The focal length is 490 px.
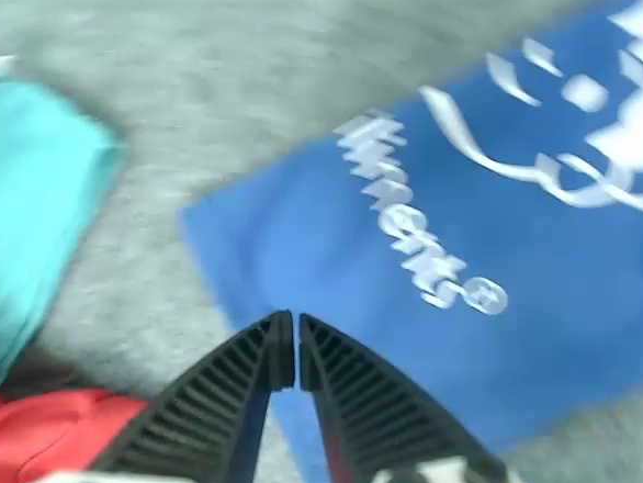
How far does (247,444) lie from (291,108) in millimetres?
144

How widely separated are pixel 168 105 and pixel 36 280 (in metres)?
0.095

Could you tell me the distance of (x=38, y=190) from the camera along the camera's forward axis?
209 millimetres

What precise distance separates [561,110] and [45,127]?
20.4cm

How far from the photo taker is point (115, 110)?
8.30 inches

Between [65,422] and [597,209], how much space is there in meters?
0.225

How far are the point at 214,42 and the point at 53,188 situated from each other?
0.090 m

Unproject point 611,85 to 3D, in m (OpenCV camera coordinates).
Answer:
(0.111, -0.060, 0.190)

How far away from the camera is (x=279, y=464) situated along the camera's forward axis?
221mm

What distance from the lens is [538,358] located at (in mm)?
203

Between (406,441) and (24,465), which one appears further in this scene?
(24,465)

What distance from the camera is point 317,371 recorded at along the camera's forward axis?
11.0 cm

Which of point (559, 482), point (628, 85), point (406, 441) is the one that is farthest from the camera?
point (559, 482)

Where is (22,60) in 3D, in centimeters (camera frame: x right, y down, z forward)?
(-12.8, -7.7, 21.2)

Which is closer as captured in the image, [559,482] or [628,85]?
[628,85]

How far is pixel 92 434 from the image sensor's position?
0.653ft

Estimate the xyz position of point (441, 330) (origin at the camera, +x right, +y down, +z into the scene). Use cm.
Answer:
(5.0, 3.7, 20.6)

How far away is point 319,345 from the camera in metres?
0.118

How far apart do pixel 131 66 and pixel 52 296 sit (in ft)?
0.348

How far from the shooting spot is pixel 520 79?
0.642 feet

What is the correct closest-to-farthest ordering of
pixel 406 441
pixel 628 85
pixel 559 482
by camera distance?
pixel 406 441, pixel 628 85, pixel 559 482

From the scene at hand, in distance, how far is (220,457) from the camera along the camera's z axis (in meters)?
0.082
